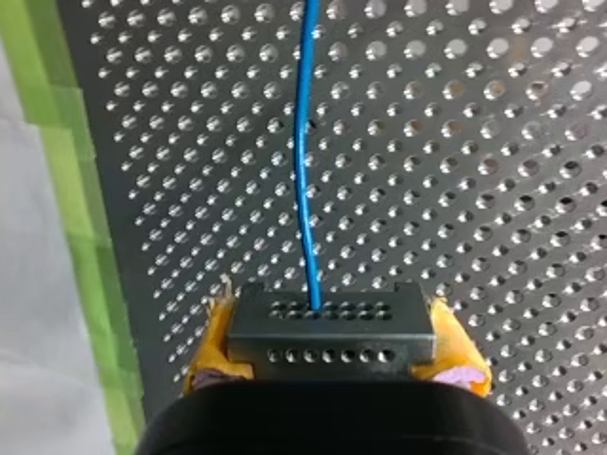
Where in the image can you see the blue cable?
(302, 171)

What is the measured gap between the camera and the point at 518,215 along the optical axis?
1.013 ft

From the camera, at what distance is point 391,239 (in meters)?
0.344

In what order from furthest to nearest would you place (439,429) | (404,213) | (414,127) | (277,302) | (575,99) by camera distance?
(404,213) > (414,127) > (575,99) > (277,302) > (439,429)

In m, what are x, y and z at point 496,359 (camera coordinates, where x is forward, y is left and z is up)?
(0.356, -0.122, -0.083)

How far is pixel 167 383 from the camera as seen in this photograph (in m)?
0.473

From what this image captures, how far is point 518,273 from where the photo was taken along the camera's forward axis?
0.325 m

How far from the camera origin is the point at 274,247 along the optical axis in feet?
1.225

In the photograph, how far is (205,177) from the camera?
367 mm

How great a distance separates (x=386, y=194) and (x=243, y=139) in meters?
0.091

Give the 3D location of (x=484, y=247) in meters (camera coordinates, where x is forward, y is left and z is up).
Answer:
(0.324, -0.104, -0.011)

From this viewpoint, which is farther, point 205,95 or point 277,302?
point 205,95

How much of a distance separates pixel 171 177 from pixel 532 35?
228 mm

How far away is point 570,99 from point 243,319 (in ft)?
0.742

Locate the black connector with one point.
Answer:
(331, 328)

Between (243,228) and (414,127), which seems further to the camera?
(243,228)

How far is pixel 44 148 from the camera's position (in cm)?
40.3

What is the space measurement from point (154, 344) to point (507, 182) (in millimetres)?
296

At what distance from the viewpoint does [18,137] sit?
408 mm
